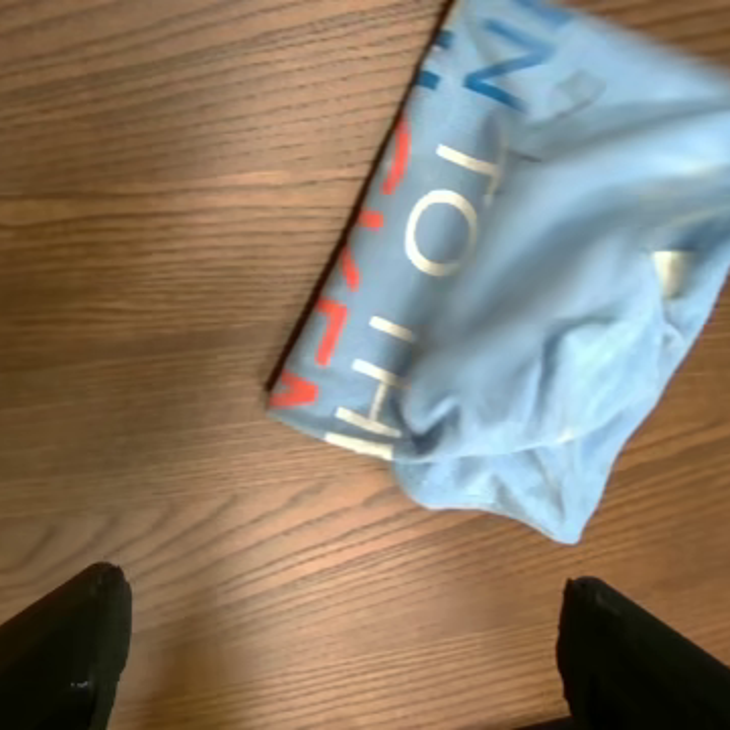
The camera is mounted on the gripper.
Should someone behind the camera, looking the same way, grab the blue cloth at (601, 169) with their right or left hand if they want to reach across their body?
left
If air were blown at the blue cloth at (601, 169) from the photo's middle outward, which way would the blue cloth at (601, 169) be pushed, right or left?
right
